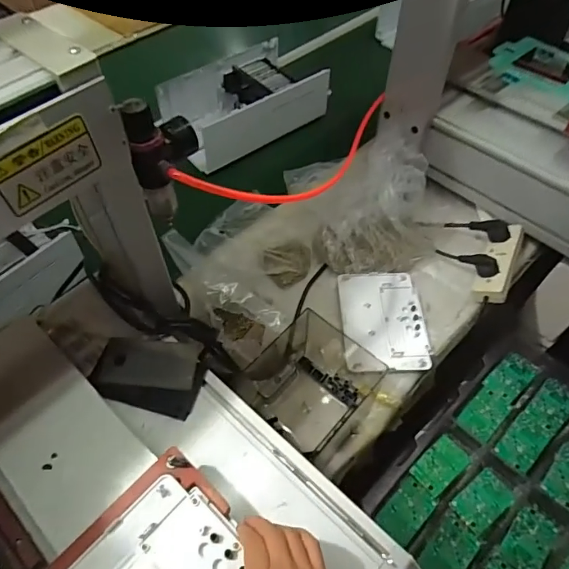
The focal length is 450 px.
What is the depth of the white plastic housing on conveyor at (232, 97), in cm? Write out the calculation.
Opposite edges: (188, 157), (329, 86)
Actual size ~ 37.6 cm
Size in the image = sqrt((329 - 188)**2 + (157 - 86)**2) = 158 px
Distance = focal length * actual size / size in the image = 450 * 37.6 / 158 = 107.1 cm
